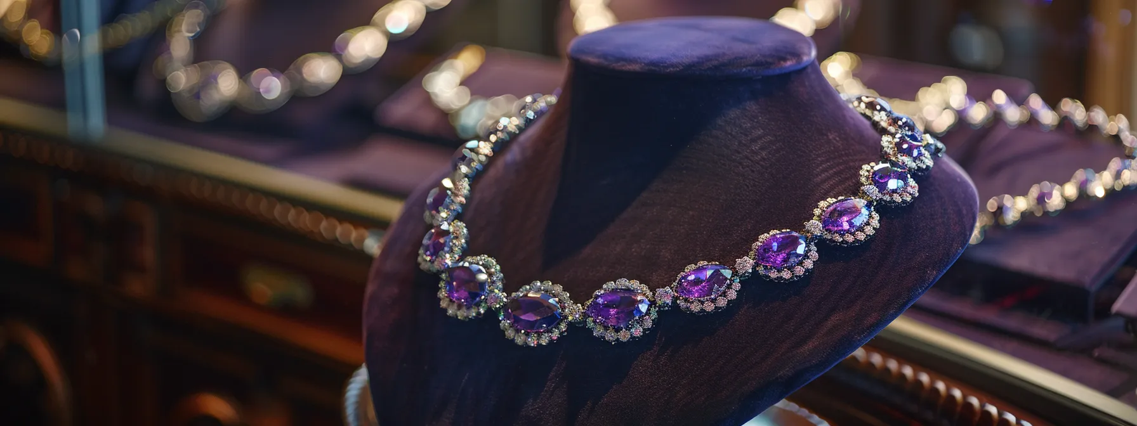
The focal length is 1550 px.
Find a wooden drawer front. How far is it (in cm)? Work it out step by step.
Position in the image: (271, 284)
Opposite edges: (175, 248), (361, 318)
Apparent span = sqrt((361 - 175)^2 + (318 - 248)^2) = 199 px
Actual span ≈ 9.3 cm
Depth = focal length * actual span / apparent span = 1550 * 9.3 / 199 = 72.4 cm
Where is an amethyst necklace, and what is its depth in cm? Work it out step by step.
Position in the image: (696, 281)
Opposite edges: (423, 267), (914, 194)
Apparent span = sqrt((914 - 423)^2 + (267 - 194)^2) = 496 px
Actual span ≈ 13.9 cm
Depth = focal length * actual span / apparent span = 1550 * 13.9 / 496 = 43.4 cm
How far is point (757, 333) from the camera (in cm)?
41.6
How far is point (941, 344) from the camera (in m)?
0.481
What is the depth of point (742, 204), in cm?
43.5
